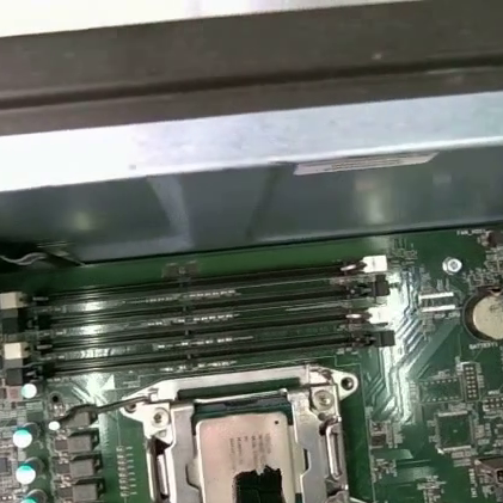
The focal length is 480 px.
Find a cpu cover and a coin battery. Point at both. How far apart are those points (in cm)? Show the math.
Cpu cover: pixel (164, 449), depth ~ 20.1 cm
Coin battery: pixel (491, 314), depth ~ 20.3 cm
Offset in the image plane ~ 15.2 cm
Depth offset = 20.3 - 20.1 = 0.2 cm
Straight-line distance = sqrt(offset in the image plane**2 + depth offset**2) = sqrt(15.2**2 + 0.2**2) = 15.2 cm
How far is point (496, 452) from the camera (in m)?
0.206
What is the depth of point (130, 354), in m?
0.204
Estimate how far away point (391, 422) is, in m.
0.206
